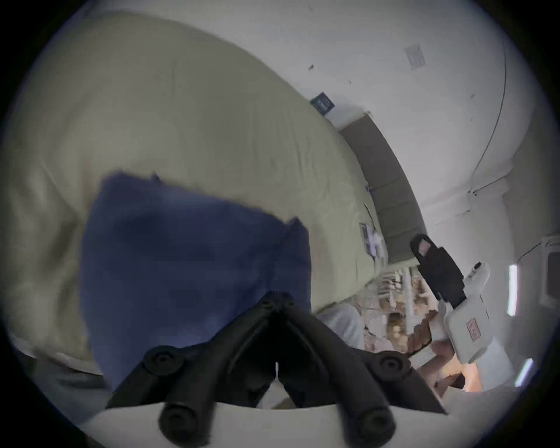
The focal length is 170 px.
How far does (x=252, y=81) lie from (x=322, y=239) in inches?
20.58

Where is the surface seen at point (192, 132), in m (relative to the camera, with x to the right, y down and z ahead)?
(-0.123, -0.128, 0.187)

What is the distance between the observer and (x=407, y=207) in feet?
2.610

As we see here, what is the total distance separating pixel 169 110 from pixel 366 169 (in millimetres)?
1124

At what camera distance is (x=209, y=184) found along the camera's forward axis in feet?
0.622

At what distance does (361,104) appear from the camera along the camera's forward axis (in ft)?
3.291

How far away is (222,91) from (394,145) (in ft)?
6.384

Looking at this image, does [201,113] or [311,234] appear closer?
[201,113]

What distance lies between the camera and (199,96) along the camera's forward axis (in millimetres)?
212

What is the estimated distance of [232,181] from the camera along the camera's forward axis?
0.219 meters

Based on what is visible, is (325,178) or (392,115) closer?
(325,178)

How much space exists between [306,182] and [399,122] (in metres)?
1.591

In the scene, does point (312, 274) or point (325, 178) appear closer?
point (312, 274)

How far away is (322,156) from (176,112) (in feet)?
1.621

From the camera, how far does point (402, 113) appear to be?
1027mm

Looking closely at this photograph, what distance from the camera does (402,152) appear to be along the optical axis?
152.0cm

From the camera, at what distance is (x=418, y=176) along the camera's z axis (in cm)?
202.7

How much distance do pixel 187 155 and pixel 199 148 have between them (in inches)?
0.87

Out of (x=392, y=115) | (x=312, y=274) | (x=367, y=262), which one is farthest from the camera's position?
(x=392, y=115)

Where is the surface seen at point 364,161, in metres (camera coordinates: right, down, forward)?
(0.585, -0.442, 1.000)

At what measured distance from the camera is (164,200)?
0.135 metres

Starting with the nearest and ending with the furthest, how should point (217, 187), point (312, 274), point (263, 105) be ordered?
point (217, 187)
point (312, 274)
point (263, 105)

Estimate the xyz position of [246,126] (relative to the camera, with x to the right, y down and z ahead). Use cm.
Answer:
(-6.7, -19.3, 28.2)
